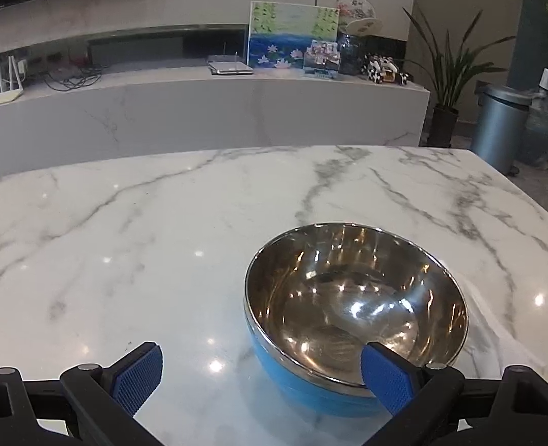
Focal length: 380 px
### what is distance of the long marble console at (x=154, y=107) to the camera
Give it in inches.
It's about 50.9 in away.

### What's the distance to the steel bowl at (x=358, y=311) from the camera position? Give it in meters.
0.232 m from the camera.

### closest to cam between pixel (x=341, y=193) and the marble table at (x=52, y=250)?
The marble table at (x=52, y=250) is closest.

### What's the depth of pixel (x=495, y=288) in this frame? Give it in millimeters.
Pixel (x=495, y=288) sits about 318 mm away.

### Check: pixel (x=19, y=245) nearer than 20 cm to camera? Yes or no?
No

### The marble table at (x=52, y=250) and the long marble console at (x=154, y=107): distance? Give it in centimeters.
I'd say 109.9 cm.

